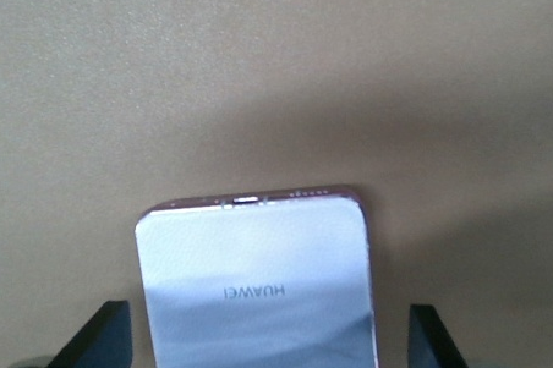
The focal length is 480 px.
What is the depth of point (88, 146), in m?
0.16
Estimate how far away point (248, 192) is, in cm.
16.5
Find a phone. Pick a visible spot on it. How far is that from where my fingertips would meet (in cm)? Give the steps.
Where the fingertips would meet: pixel (274, 315), depth ≈ 16.4 cm
Phone: pixel (257, 276), depth ≈ 14.9 cm
Forward = object depth - fingertip depth = 14.9 - 16.4 = -1.5 cm
Right of the fingertips ≈ -0.4 cm
Down from the fingertips ≈ -1.8 cm
Distance = √(forward² + right² + down²) = √((-1.5)² + (-0.4)² + (-1.8)²) = 2.4 cm
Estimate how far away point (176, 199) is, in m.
0.16
